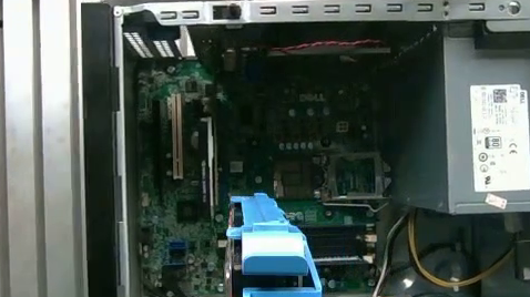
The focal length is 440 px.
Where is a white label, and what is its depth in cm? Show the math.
Pixel: (500, 106)
Edge pixels: (498, 84), (503, 189)
Size in pixels = sqrt((503 - 498)^2 + (189 - 84)^2) = 105 px
Real size ≈ 7.7 cm
Depth = focal length * real size / size in pixels = 440 * 7.7 / 105 = 32.3 cm
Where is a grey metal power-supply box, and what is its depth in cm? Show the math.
Pixel: (478, 142)
Edge pixels: (475, 40), (475, 213)
Size in pixels = 213 - 40 = 173 px
Real size ≈ 12.6 cm
Depth = focal length * real size / size in pixels = 440 * 12.6 / 173 = 32.0 cm
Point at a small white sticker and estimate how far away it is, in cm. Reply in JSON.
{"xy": [496, 201], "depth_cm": 31.8}
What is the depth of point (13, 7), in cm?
47.5
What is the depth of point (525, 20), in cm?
30.8
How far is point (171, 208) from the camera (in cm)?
45.4
